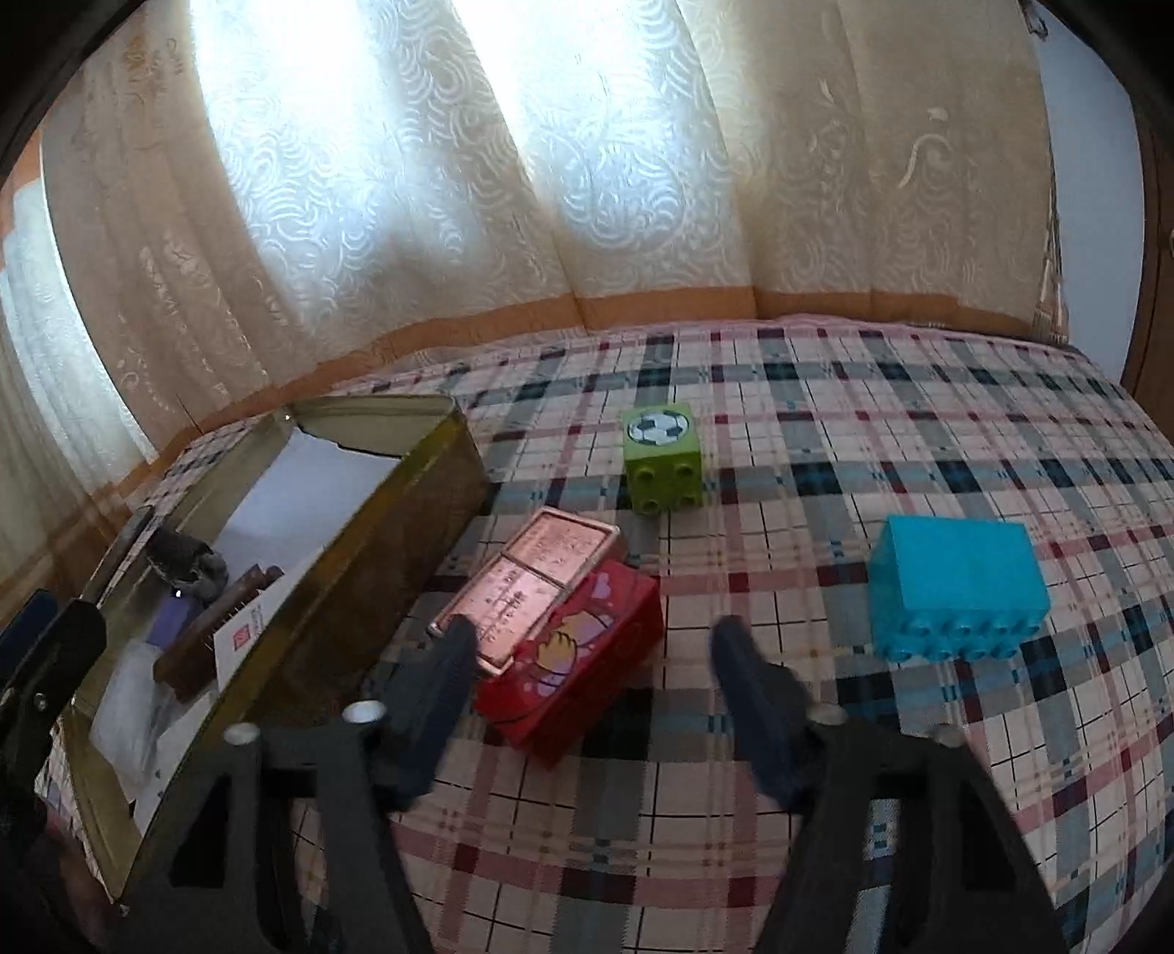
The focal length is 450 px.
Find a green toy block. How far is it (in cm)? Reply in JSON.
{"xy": [662, 448], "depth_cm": 18.0}
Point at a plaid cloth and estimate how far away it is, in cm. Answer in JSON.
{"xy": [833, 425], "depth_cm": 21.6}
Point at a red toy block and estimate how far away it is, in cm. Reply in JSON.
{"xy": [564, 677], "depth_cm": 11.5}
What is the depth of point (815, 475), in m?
0.19
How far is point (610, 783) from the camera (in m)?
0.12
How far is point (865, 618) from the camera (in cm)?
13.7
